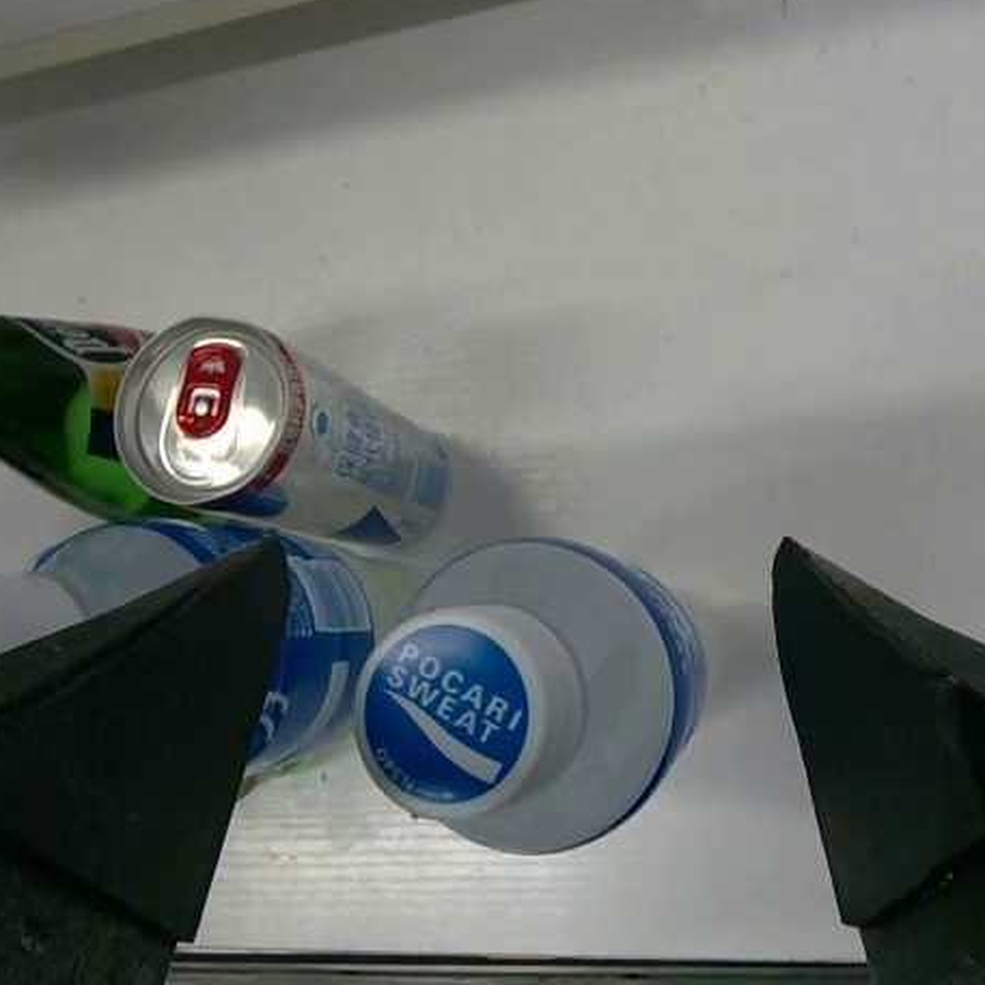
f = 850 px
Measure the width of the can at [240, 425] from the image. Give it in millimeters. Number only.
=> 45
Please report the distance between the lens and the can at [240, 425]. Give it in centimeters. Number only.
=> 21.8
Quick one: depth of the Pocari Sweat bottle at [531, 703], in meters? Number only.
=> 0.117
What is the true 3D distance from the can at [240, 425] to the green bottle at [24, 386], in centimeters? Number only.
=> 6.1
